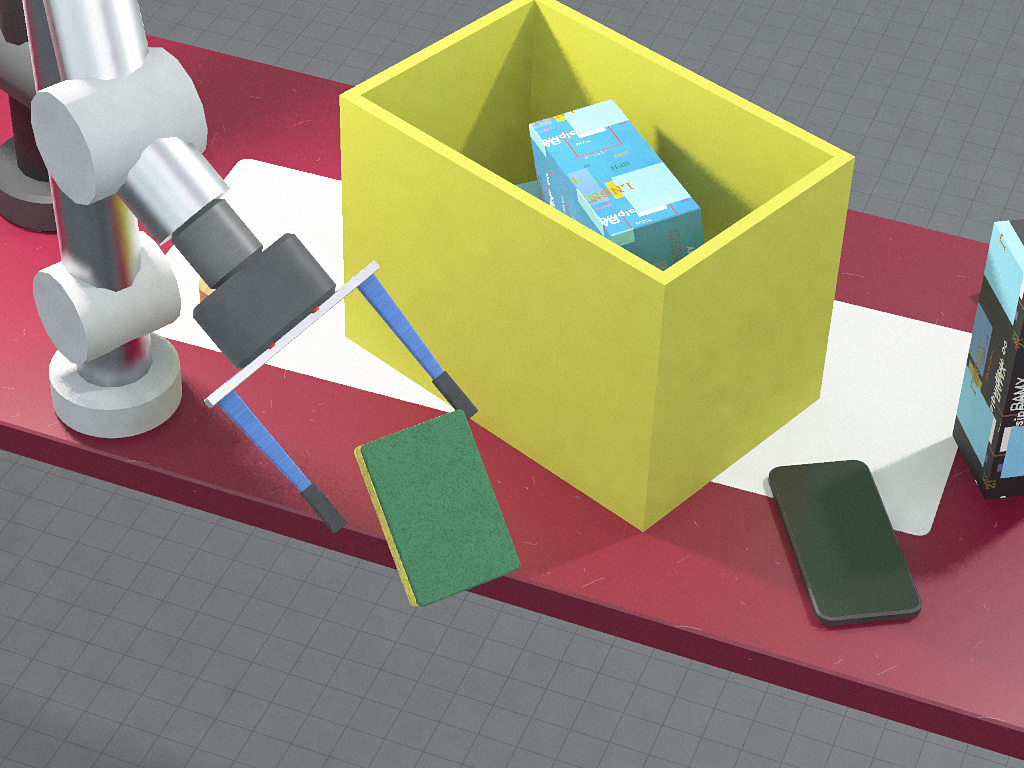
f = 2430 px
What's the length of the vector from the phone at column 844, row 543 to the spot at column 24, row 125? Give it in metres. Looks like 0.72 m.
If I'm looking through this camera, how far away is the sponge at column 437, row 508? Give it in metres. Estimated at 1.45 m.
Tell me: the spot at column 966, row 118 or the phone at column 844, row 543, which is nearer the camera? The phone at column 844, row 543.
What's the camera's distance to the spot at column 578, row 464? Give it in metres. Somewhere near 1.71 m.
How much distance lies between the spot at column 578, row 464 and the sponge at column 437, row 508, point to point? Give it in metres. I'd say 0.27 m.
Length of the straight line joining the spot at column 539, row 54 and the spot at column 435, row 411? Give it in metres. About 0.28 m, straight-line.
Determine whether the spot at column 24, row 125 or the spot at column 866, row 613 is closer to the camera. Looks like the spot at column 866, row 613.
